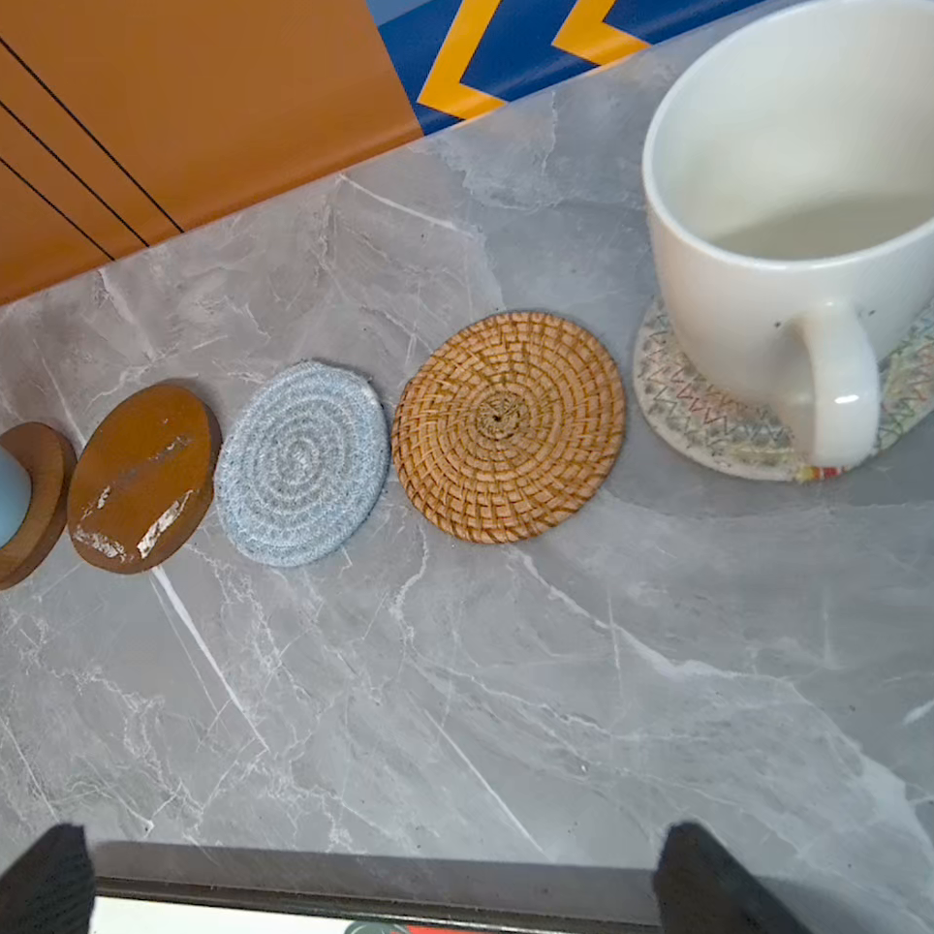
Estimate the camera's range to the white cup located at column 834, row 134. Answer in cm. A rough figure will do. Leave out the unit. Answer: 20
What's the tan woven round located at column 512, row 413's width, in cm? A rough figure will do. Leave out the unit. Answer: 11
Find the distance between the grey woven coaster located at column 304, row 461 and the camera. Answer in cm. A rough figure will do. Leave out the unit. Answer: 34
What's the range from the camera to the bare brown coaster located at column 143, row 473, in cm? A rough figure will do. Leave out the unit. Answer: 38
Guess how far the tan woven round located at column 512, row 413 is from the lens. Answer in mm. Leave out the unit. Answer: 296
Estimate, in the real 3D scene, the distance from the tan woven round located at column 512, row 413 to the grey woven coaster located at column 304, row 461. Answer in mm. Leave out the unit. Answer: 109
